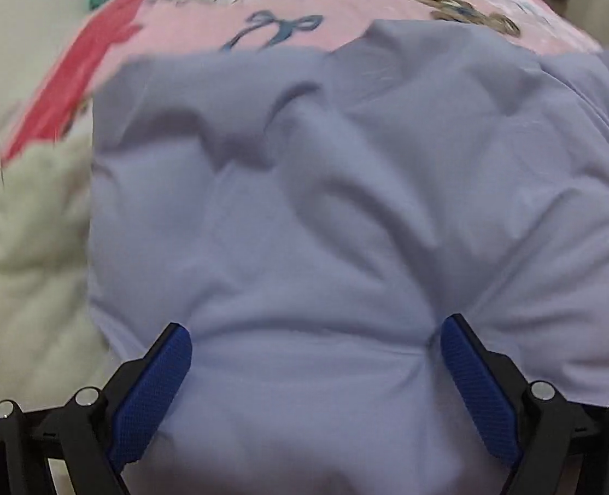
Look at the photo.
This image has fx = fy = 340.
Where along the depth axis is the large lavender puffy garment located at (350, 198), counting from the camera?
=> 123 millimetres
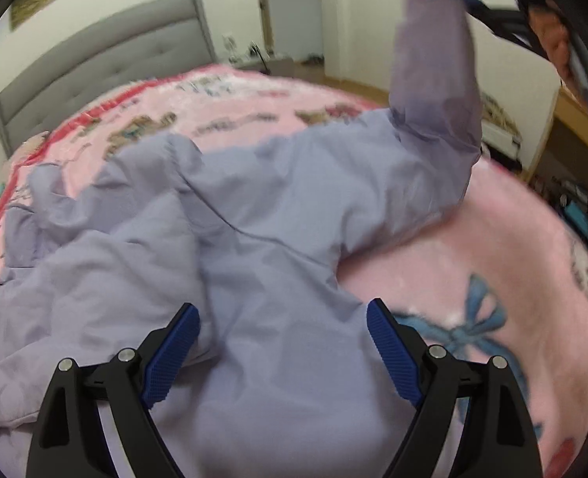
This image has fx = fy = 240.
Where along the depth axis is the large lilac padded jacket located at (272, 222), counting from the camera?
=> 167 millimetres
